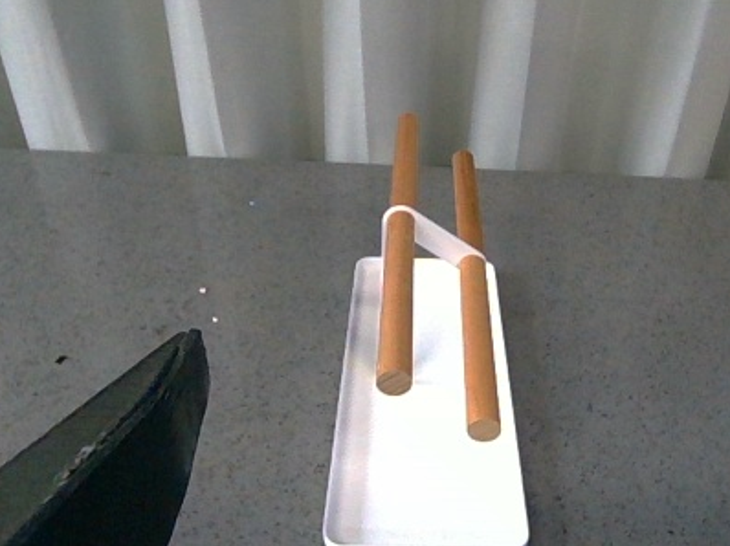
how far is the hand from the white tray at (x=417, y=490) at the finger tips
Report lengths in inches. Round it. Approximately 13 inches.
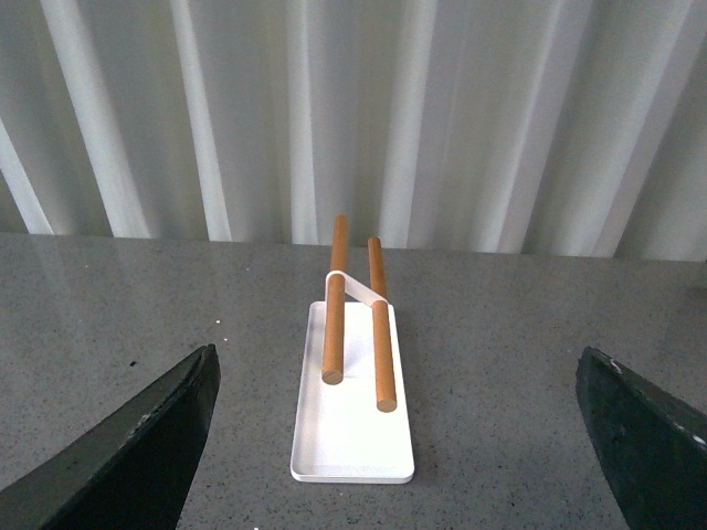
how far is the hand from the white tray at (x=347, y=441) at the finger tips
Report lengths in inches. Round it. Approximately 13 inches.
